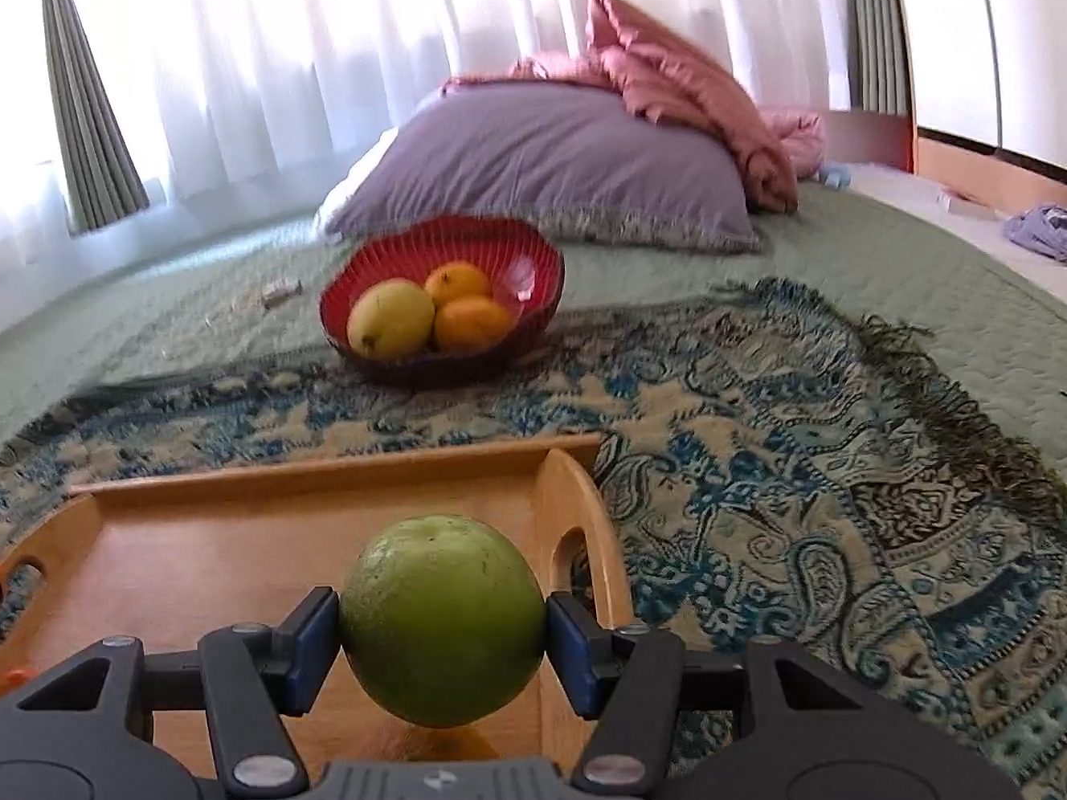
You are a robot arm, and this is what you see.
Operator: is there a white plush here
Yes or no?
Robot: no
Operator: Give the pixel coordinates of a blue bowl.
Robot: I don't see any blue bowl in this image.
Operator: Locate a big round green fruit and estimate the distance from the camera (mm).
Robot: [443, 620], 117mm
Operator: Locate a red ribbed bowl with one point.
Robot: [531, 261]
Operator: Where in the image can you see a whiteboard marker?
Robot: I can't tell, because I don't see any whiteboard marker.
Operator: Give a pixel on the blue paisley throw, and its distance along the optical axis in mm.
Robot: [812, 466], 292mm
